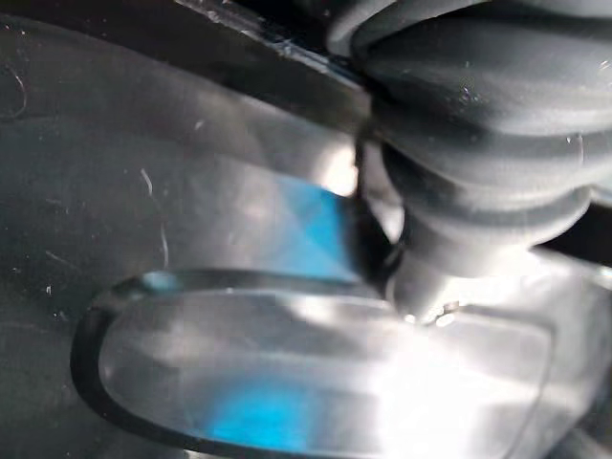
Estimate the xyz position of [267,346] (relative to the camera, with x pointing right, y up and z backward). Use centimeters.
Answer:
(-2.2, -5.0, -13.3)

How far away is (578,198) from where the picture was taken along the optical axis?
0.067 metres

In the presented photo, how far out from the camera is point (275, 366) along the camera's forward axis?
138 mm

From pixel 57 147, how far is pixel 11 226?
0.032 metres

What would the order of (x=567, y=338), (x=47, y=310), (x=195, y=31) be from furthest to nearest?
(x=567, y=338) → (x=47, y=310) → (x=195, y=31)

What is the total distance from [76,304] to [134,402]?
0.055 m

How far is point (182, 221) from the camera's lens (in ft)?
0.345

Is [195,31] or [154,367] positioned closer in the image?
[195,31]

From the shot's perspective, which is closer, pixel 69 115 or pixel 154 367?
pixel 69 115

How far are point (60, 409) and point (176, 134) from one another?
13.1cm

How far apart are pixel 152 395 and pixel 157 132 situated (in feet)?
0.380

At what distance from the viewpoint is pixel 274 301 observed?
4.88 inches

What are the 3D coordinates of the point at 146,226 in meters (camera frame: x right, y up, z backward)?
(-0.061, 0.004, -0.105)

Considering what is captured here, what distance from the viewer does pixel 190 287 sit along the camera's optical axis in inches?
4.59

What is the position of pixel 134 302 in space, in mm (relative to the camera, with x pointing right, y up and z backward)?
(-72, -26, -116)

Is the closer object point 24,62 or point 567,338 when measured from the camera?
point 24,62

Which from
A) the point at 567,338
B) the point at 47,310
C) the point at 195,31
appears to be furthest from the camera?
the point at 567,338

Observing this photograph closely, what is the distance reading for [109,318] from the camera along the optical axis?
11.7cm

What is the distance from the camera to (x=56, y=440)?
13.1cm

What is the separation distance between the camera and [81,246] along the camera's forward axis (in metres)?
0.106

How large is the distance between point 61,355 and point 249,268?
0.277 ft

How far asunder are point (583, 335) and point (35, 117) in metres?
0.265

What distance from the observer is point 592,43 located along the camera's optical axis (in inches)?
1.62
